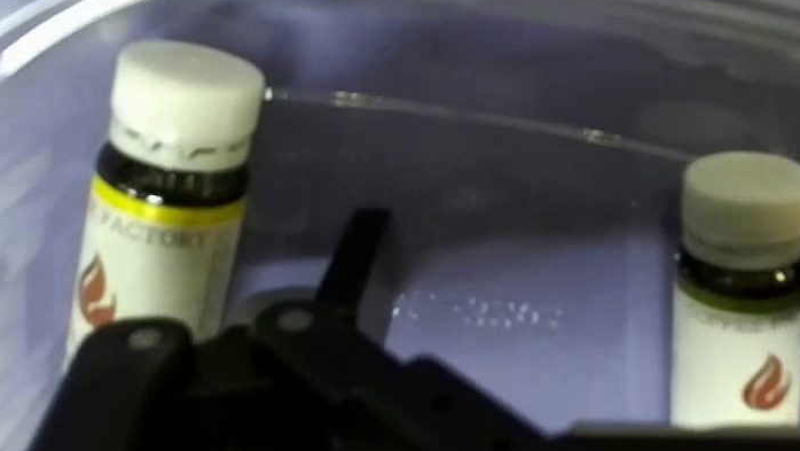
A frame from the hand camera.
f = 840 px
If you read the image row by row starting at the top edge, which of the bottle at (742, 308) or the lid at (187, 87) comes up first?
[A] the lid
[B] the bottle
[A] the lid
If the arm carries something sideways from the lid to the bottle at (742, 308), which direction does it move across the picture, left or right?
[A] right
[B] left
[A] right
If the image were spun half a turn in its own plane, would the lid lie to the left or right of the bottle at (742, 308)?
[A] left
[B] right
[B] right
